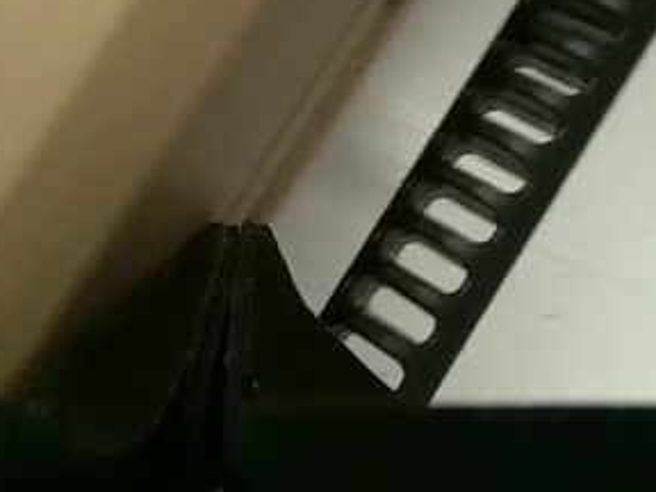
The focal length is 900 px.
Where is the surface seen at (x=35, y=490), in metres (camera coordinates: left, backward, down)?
(0.012, -0.038, 0.010)

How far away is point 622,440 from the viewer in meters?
0.035

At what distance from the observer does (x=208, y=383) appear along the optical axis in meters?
0.089

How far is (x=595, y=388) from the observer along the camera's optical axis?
1.578ft

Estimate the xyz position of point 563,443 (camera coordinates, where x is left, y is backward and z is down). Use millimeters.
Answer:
(-9, -34, 7)

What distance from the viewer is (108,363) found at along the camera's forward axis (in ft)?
0.290

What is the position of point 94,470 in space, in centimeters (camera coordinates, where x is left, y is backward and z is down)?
(1.2, -4.5, 1.1)

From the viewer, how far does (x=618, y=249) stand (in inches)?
18.81

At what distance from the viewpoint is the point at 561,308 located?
18.81 inches

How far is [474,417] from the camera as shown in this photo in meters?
0.035

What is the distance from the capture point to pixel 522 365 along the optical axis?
47.8 cm

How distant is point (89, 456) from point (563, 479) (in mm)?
21

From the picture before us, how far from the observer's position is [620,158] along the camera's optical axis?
477 mm
